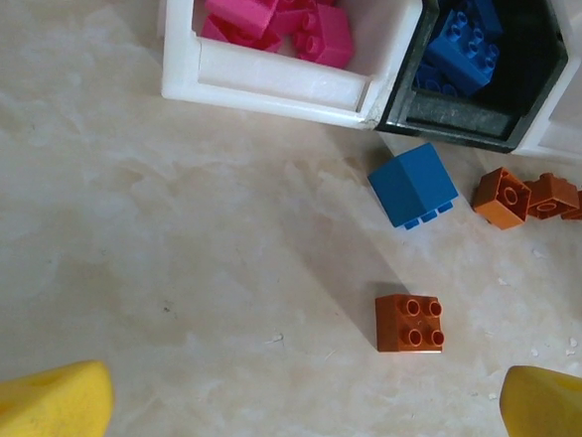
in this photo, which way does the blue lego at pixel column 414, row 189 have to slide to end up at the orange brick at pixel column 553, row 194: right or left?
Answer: right
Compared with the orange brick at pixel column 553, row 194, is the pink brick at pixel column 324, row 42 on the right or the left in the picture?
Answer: left
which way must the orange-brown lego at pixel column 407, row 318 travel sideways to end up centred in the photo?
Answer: left
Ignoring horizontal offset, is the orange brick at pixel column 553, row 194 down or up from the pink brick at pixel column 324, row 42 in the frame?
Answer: down
